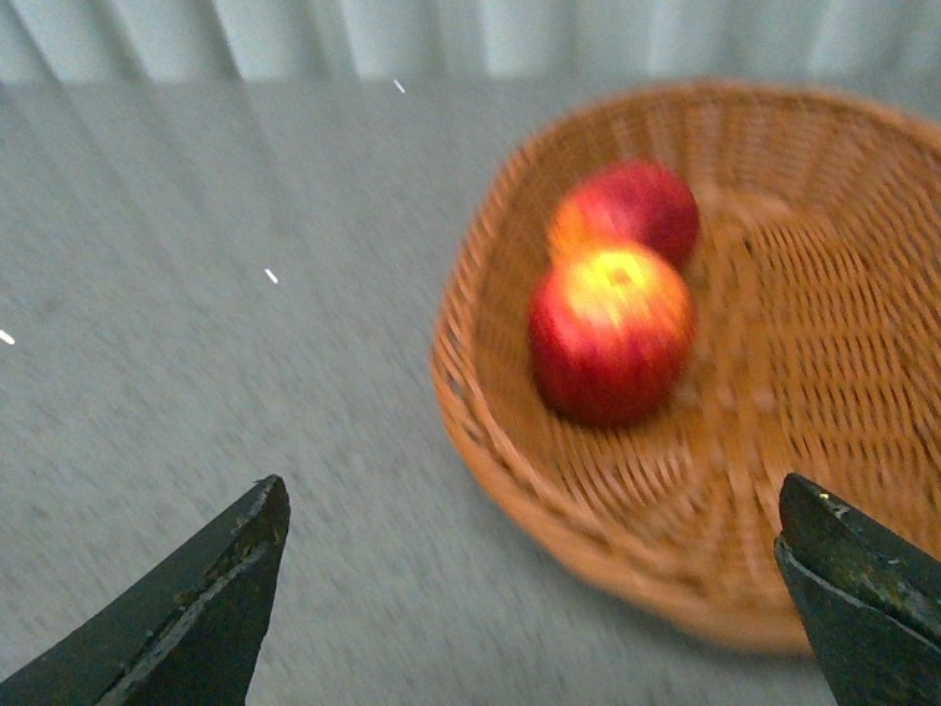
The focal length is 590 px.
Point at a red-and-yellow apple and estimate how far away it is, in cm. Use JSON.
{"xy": [612, 315], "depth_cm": 21.4}
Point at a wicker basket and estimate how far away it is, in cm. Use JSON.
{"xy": [812, 378], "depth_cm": 25.8}
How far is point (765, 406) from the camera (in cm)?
25.1
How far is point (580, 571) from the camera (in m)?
0.154
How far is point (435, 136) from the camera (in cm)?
51.2
